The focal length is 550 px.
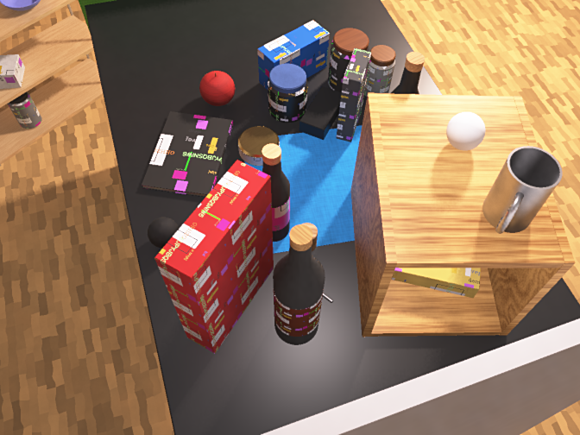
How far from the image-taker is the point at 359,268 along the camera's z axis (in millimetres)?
971

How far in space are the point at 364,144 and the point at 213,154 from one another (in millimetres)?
360

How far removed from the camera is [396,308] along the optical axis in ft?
3.116

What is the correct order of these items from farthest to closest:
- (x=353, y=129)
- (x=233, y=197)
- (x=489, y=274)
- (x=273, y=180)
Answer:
(x=353, y=129)
(x=489, y=274)
(x=273, y=180)
(x=233, y=197)

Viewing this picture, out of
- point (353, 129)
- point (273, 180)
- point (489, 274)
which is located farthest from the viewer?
point (353, 129)

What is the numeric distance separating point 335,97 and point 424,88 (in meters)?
0.230

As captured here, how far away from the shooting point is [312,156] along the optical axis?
115.2 centimetres

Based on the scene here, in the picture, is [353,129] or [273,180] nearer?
[273,180]

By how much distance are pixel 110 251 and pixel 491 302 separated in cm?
121.5

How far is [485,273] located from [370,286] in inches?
10.92

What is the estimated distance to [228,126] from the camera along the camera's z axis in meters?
1.181

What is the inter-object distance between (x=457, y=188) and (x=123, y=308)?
3.856 feet

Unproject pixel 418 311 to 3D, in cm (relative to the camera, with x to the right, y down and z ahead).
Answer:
(22.5, 16.5, 94.7)

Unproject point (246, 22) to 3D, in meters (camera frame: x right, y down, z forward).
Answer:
(-0.109, -0.491, 1.385)

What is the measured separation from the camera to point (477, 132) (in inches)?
30.50

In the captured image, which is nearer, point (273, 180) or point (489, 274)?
point (273, 180)

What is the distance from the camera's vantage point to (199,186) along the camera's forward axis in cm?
109.3

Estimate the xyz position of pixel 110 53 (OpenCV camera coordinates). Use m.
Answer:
(-0.423, -0.388, 1.314)

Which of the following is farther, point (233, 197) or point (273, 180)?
point (273, 180)

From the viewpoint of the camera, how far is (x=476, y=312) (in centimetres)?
94.7

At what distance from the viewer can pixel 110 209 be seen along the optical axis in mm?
1835

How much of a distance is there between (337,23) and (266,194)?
77.5cm

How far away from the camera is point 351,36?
3.839ft
